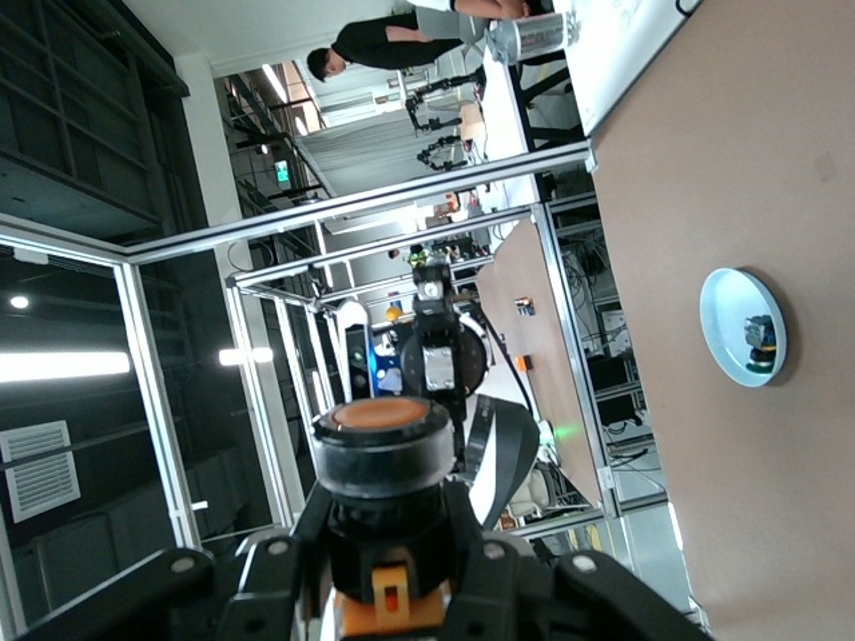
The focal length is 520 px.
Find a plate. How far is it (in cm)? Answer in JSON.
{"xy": [735, 297], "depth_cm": 77.3}
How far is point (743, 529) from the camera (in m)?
0.927
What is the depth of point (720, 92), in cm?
71.9
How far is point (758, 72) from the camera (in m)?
0.642
